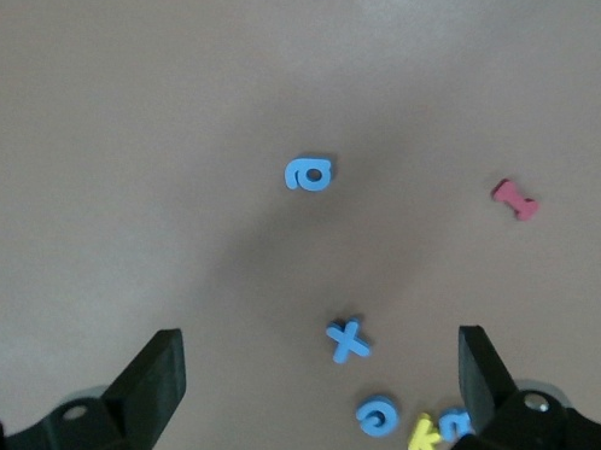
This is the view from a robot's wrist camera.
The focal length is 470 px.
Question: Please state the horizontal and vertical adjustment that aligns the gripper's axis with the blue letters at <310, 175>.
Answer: Left by 1.9 cm / up by 3.0 cm

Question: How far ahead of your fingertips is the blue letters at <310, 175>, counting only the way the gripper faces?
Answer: 18.9 cm

